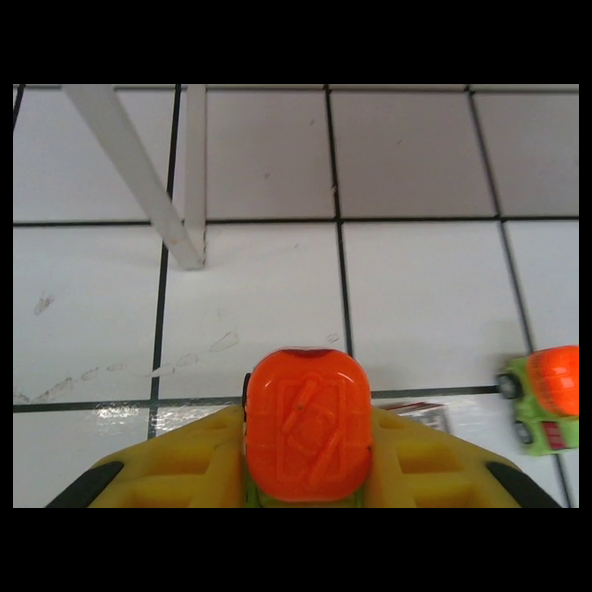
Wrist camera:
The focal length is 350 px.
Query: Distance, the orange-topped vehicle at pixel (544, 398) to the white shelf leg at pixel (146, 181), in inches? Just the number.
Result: 7.4
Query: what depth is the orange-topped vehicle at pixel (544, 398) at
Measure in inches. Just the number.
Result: 6.1
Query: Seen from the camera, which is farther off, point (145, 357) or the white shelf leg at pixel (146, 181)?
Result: point (145, 357)
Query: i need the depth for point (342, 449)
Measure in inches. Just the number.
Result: 2.7
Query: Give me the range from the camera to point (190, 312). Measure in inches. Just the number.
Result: 7.4
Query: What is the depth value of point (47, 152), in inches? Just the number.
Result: 8.3
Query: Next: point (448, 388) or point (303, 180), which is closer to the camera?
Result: point (448, 388)
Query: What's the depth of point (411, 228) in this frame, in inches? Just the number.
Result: 8.2
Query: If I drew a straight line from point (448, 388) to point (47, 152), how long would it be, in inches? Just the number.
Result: 10.7
